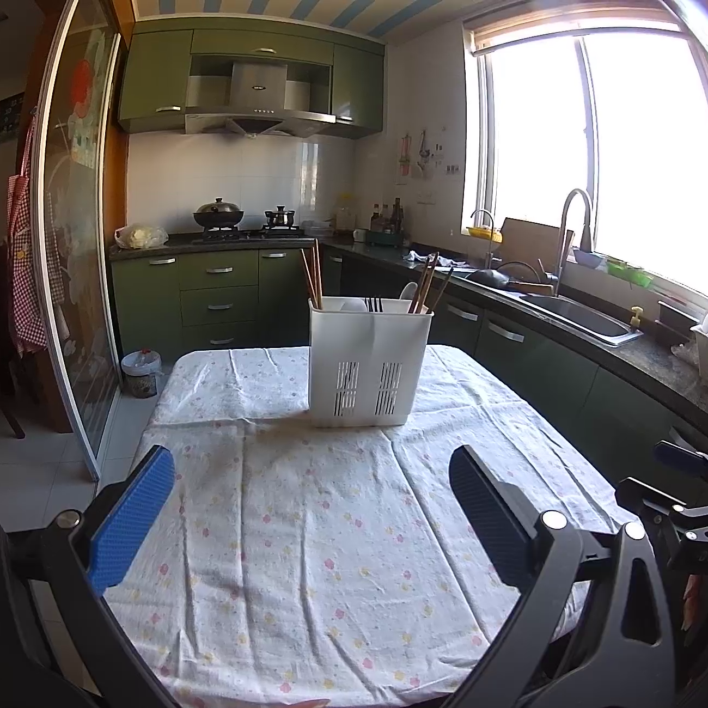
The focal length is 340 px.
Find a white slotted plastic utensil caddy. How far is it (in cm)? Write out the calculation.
Pixel: (366, 357)
Opposite edges: (309, 361), (421, 362)
Size in the image = sqrt((421 - 309)^2 + (362 - 361)^2) = 112 px
Real size: about 13.6 cm
Distance from the camera = focal length * real size / size in the image = 340 * 13.6 / 112 = 41.3 cm
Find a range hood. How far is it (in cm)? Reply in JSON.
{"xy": [257, 92], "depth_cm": 162.1}
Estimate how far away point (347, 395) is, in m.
0.407
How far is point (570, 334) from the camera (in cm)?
60.8
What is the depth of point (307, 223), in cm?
237.5
